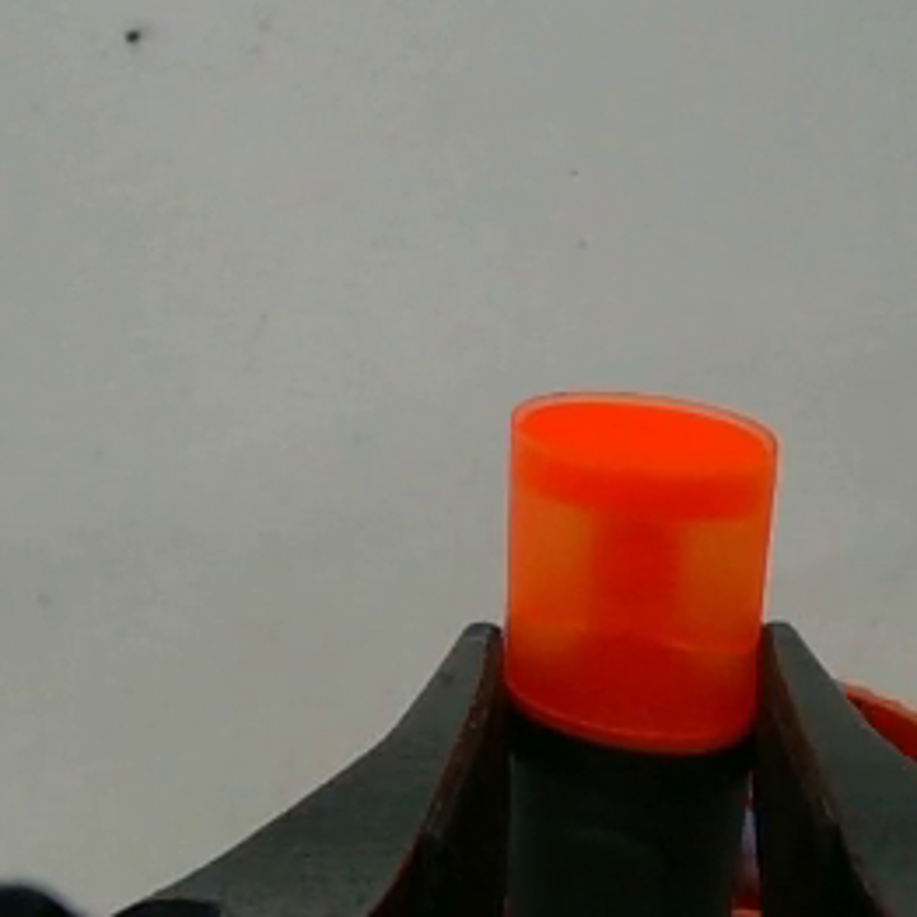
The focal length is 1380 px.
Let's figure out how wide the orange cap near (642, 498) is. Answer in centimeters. approx. 2.5 centimeters
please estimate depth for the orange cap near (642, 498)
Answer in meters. approx. 0.126 meters
